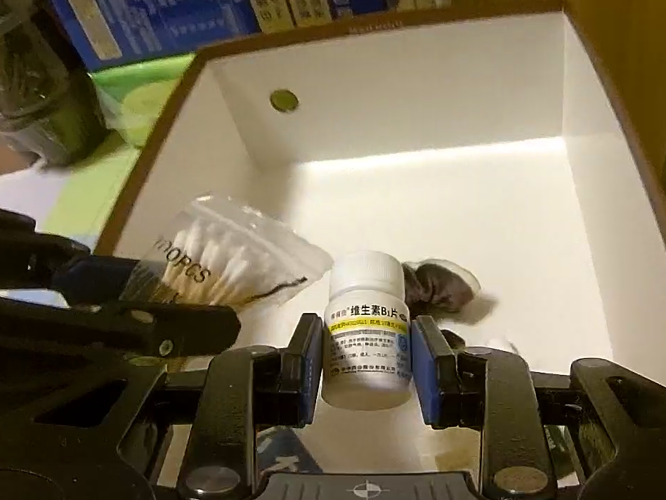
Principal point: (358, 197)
Q1. Give the 3D coordinates of the small white bottle relative to the camera origin, in millimeters, with the axis convention x right, y down, z forward.
A1. (0, 25, 117)

